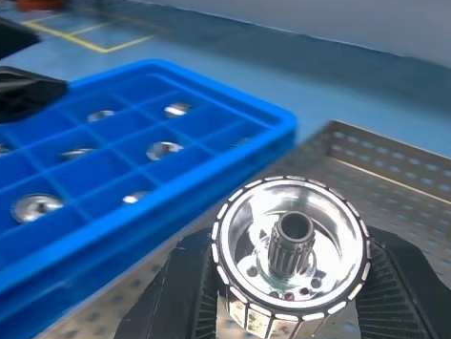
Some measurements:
For the roller at pixel [289, 251], is its width over 5 cm?
(a) No (b) Yes
a
What is the depth value of the roller at pixel [289, 251]?
(a) 8 cm (b) 4 cm
a
